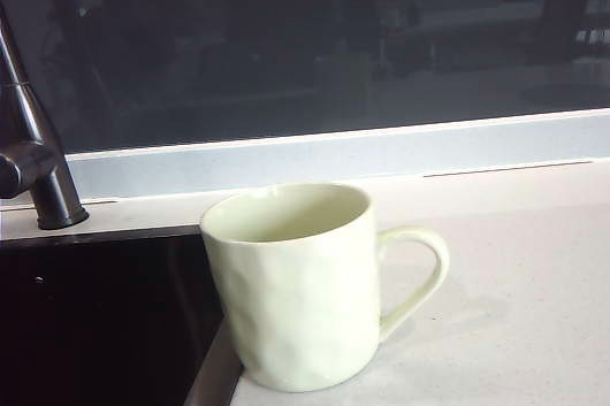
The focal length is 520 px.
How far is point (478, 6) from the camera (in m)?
0.550
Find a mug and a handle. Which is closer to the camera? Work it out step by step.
Mug: at (295, 250), depth ≈ 25.0 cm
Handle: at (422, 236), depth ≈ 29.0 cm
Comparison: 25.0 < 29.0
Closer to the camera: mug
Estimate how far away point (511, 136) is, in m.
0.583
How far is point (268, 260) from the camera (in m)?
0.248
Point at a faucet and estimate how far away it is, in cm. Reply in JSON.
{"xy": [35, 165], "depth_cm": 49.6}
